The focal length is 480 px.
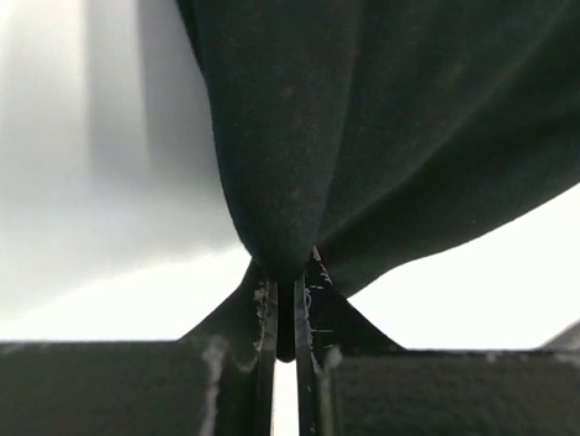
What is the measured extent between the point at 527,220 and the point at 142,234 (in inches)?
10.88

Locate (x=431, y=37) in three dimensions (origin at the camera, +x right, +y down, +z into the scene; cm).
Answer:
(5.6, -7.1, 18.7)

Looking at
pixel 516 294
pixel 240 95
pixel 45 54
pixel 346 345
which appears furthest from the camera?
pixel 516 294

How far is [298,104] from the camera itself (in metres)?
0.146

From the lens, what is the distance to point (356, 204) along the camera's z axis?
0.177m

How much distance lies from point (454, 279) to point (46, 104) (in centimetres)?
24.1

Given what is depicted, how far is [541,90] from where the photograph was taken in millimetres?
244

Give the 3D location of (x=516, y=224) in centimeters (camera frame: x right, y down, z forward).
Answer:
(15.0, 0.4, 32.0)

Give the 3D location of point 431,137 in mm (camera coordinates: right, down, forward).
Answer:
(57, -33, 194)

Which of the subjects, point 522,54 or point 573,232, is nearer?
point 522,54

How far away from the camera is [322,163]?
15.3cm

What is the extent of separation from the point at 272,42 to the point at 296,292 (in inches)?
2.96

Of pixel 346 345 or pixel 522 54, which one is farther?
pixel 522 54

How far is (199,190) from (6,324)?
0.213 feet

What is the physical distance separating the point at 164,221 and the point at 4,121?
0.053 m

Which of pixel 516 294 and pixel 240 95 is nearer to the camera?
pixel 240 95

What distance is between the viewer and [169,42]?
0.134 m

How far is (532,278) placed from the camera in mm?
370

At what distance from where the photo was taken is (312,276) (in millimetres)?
116

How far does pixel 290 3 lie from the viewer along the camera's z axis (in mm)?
139

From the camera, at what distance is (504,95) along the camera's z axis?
230 mm

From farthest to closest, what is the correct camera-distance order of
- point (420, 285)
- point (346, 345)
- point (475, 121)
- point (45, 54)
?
point (420, 285) > point (475, 121) > point (45, 54) > point (346, 345)

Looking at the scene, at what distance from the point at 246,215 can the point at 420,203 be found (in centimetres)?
9.9
